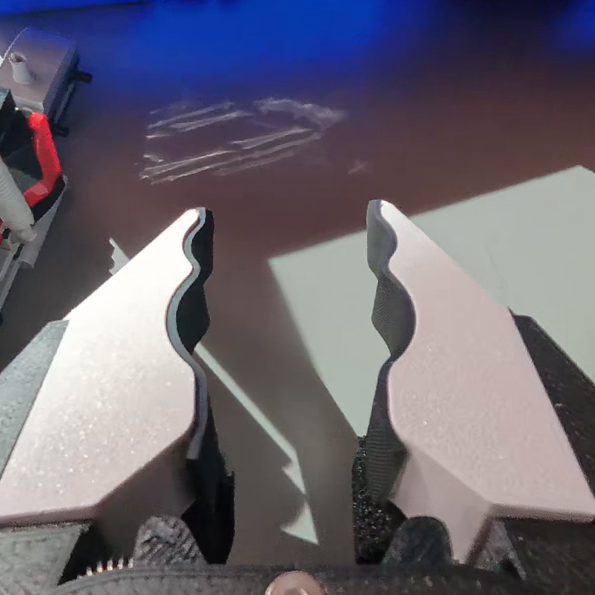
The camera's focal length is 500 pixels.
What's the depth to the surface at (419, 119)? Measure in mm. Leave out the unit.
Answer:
216
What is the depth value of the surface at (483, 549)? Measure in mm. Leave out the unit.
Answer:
67
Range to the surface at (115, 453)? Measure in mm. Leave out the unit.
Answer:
71
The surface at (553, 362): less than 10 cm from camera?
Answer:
Yes.
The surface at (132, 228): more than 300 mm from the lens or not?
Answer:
No.
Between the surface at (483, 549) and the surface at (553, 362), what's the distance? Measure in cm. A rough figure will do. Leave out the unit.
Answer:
3
